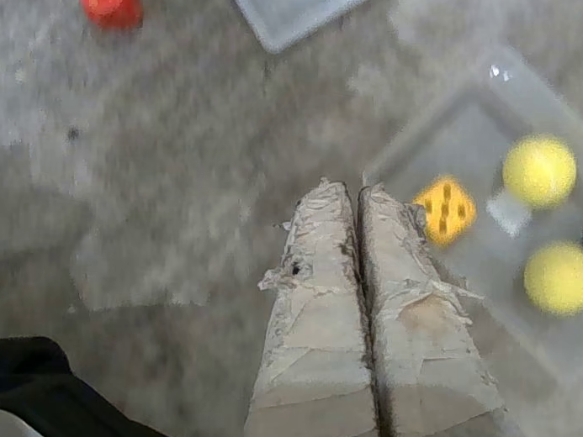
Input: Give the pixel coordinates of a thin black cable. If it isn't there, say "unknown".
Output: unknown
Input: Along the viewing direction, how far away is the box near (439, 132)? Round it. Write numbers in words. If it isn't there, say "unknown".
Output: fifty-six centimetres
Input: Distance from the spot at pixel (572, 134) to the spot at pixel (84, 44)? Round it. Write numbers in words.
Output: fifty-one centimetres
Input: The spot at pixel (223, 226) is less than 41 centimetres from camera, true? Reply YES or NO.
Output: NO
